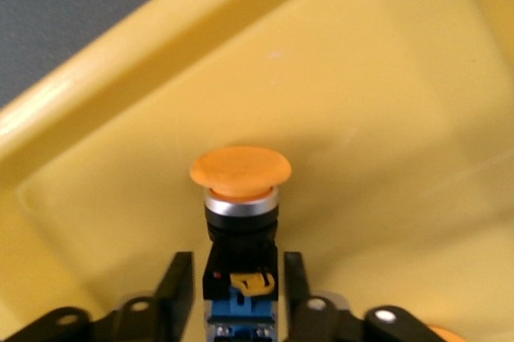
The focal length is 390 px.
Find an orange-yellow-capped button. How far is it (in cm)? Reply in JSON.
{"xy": [242, 173], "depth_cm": 14.2}
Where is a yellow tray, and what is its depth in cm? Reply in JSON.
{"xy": [381, 39], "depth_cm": 15.6}
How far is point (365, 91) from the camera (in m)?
0.161
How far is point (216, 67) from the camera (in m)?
0.162
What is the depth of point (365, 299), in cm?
18.7
